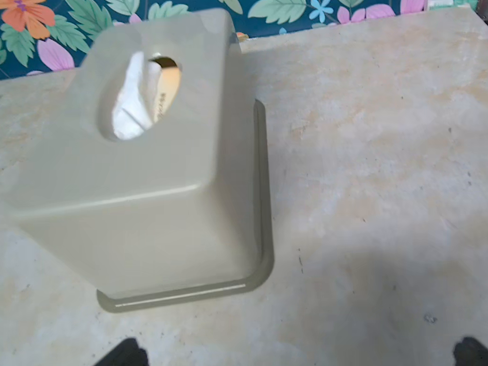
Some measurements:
The tissue box located at (156, 191) lies to the gripper's left.
The up/down move of the end effector in its own frame that lines it up with the tissue box located at (156, 191) is 0.013 m up.
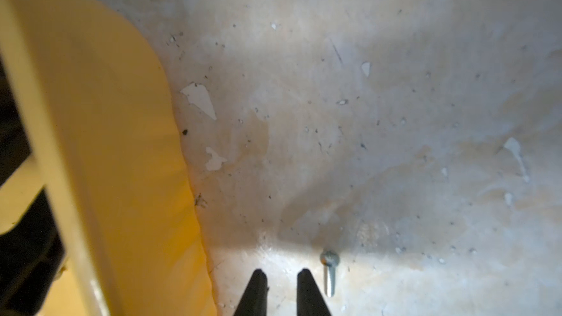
The table screw located at (329, 274) lies to the gripper's right.
